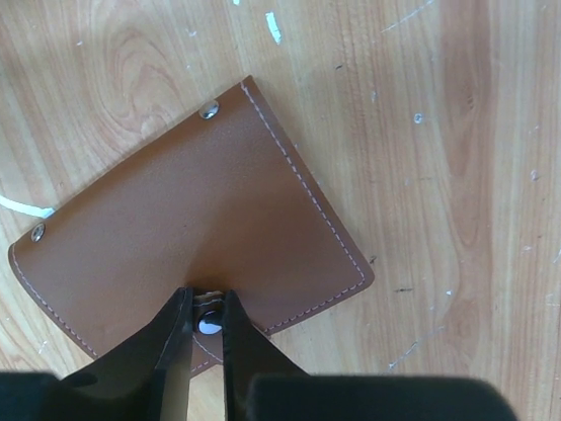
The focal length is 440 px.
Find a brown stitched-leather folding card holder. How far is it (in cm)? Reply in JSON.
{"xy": [208, 217], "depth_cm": 14.5}
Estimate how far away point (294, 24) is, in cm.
12.9
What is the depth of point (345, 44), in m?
0.13
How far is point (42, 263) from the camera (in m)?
0.15
